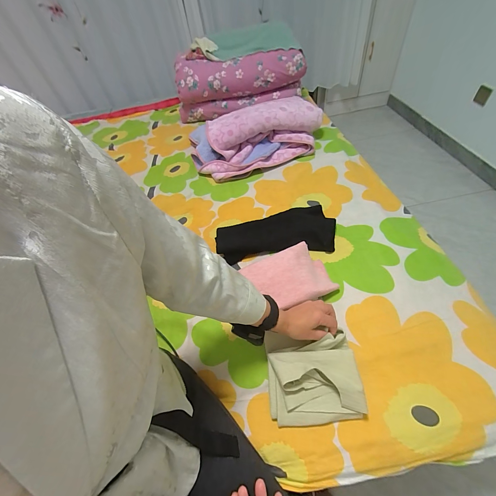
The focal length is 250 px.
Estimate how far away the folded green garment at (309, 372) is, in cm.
51.3
